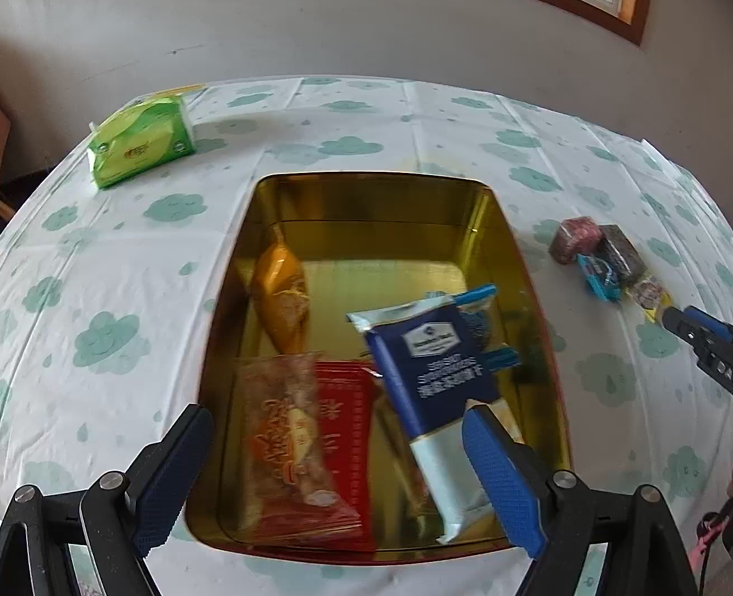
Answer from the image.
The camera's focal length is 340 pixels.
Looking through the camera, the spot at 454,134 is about 0.387 metres away.
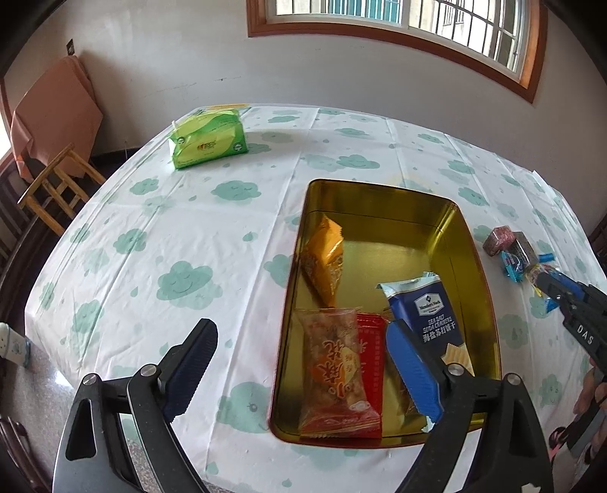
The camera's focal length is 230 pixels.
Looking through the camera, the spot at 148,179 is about 0.334 metres away.
